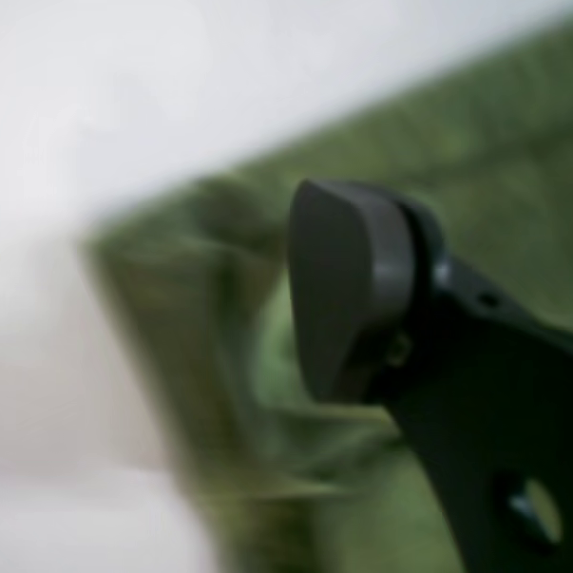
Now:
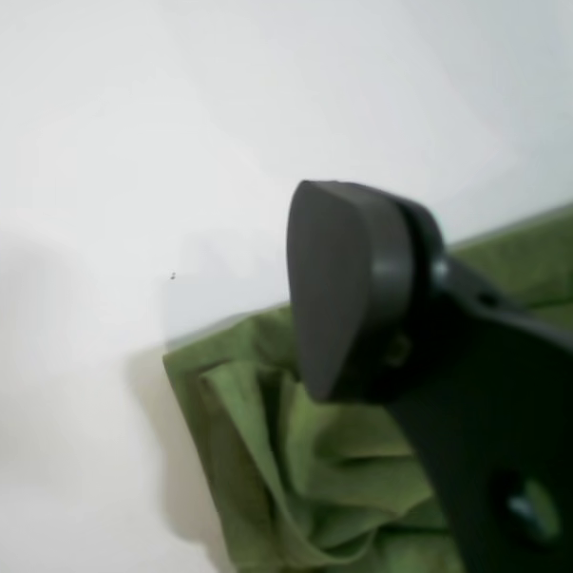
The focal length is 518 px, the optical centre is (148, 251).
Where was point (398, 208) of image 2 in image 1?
on the gripper
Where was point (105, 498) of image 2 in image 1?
[24, 405]
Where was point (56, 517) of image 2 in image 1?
out of view
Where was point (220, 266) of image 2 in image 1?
[166, 93]
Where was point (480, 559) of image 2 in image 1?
on the gripper
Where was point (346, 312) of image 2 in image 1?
on the gripper
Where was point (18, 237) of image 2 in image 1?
out of view
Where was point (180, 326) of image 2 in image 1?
[112, 181]
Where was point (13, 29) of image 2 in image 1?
out of view
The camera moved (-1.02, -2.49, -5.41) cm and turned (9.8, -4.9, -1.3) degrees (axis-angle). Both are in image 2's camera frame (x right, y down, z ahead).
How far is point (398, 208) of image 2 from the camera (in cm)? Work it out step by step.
Match in image 1: it moves with the camera, so can't triangulate
Depth by eye ≈ 7.8 cm
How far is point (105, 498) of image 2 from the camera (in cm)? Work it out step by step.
Match in image 1: (24, 405)
Lens distortion: small
Without the rotation = (24, 405) rotated by (-9.8, 4.9, 1.3) degrees = (59, 501)
Disparity in x = 59 − 105 = -46 px
Pixels from centre = 59 − 148 = -89 px
Depth = (focal length × move right − pixels from centre × move ahead) ÷ disparity = (518 × (-1.02) − (-89) × (-5.41)) ÷ (-46) = (-528.36 − 481.49) ÷ (-46) = -1009.85 ÷ (-46) = 22.0 cm
